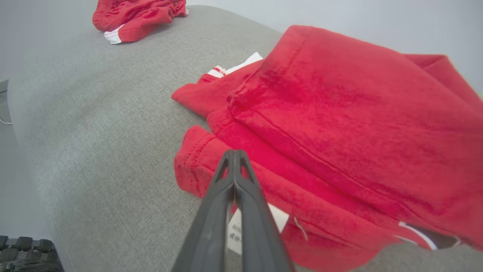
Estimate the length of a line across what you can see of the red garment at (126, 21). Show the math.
Real size: about 13.9 cm
Edges: (93, 21), (171, 21)
Size in the image = 171 - 93 = 78 px
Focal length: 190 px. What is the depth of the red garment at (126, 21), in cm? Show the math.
Distance from the camera = focal length * real size / size in the image = 190 * 13.9 / 78 = 33.9 cm
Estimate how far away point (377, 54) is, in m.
0.12
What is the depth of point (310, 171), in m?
0.12
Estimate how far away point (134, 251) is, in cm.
13.0
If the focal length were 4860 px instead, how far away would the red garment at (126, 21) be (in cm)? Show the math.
Distance from the camera = focal length * real size / size in the image = 4860 * 13.9 / 78 = 866.1 cm
